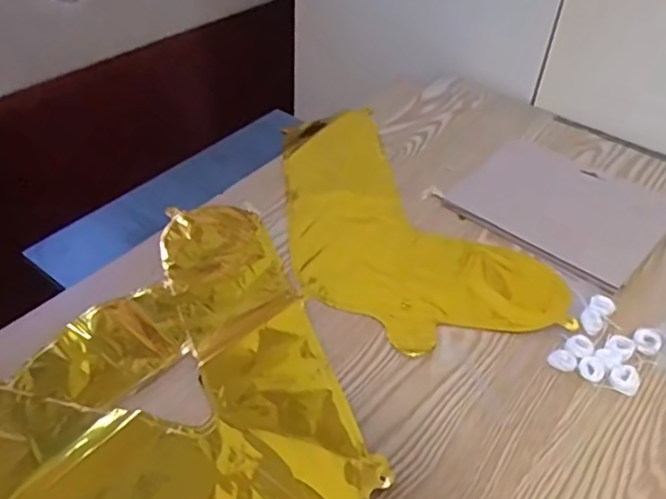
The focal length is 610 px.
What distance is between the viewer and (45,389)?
46.5cm

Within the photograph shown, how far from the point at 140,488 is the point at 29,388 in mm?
131

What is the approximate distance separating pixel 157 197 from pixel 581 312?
45.1cm

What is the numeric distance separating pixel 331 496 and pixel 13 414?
24.7 cm

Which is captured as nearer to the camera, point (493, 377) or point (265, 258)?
point (493, 377)

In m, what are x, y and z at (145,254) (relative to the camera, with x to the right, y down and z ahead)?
(-0.187, 0.005, 0.594)

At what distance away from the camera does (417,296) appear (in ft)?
1.887

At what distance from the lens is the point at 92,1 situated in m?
1.022

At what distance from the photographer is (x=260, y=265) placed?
58.6cm

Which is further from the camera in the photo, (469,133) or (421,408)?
(469,133)

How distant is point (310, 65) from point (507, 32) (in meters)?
0.471

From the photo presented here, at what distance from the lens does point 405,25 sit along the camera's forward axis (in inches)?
51.25

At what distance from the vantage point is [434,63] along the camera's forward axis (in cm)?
137.7

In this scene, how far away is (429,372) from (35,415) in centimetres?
31.2

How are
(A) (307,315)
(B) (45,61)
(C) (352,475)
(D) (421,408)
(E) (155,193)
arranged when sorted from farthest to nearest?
(B) (45,61) → (E) (155,193) → (A) (307,315) → (D) (421,408) → (C) (352,475)

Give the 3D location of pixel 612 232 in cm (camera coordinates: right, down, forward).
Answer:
(28.8, -1.7, 65.9)

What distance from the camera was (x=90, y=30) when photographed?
3.551 ft

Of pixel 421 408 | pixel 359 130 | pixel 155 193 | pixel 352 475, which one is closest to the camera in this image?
pixel 352 475

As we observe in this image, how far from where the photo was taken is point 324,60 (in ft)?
4.073

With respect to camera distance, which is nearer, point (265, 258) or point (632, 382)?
point (632, 382)

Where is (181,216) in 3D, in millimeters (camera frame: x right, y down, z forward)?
(-160, -34, 630)

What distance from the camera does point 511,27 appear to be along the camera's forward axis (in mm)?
1383

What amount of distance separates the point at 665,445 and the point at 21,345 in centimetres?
53.0
